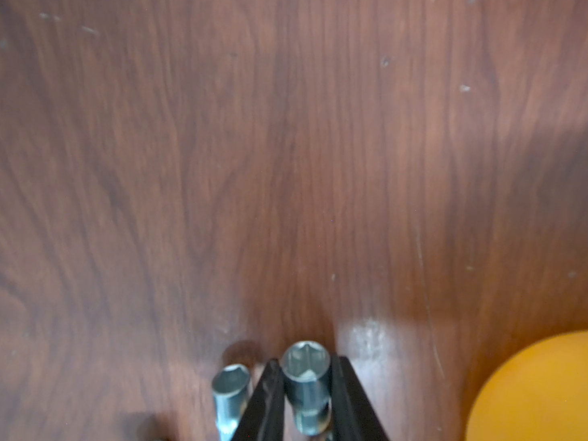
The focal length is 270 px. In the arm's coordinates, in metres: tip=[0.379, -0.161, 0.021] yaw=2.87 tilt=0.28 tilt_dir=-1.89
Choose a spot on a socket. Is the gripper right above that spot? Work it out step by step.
Socket: at (308, 381)
Spot straight below the gripper: (311, 361)
Offset right in the picture ≈ -0.001 m
Offset up in the picture ≈ 0.002 m
Picture right, in the arm's axes = (cos(yaw), sin(yaw)) = (cos(2.87), sin(2.87)) = (-0.963, 0.268)
Picture up, in the arm's axes = (-sin(yaw), cos(yaw)) = (-0.268, -0.963)
Move = offset right × picture right + offset up × picture up = -0.001 × (-0.963, 0.268) + 0.002 × (-0.268, -0.963) = (0.000, -0.002) m
New position = tip + move = (0.379, -0.161) + (0.000, -0.002) = (0.379, -0.163) m
Length of the move = √(0.000² + (-0.002)²) = 0.002 m
Lined up (within 0.02 m)? 0.002 < 0.02, so yes
